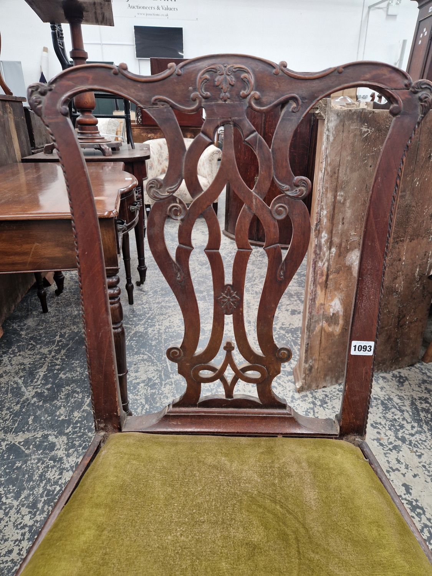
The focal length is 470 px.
Comparing the wooden table top near x=98, y=155 with the turned table leg near x=118, y=334, the nearer to the camera is the turned table leg.
The overall length of the wooden plank panel near x=336, y=240 works out to 1.16 m.
In the real world, the longest dimension of the turned table leg near x=118, y=334 is about 0.55 m.
Checking the wooden plank panel near x=336, y=240 against the upholstered armchair near x=162, y=166, the one with less depth is the wooden plank panel.
The span of the upholstered armchair near x=162, y=166 from edge to edge is 0.69 m.
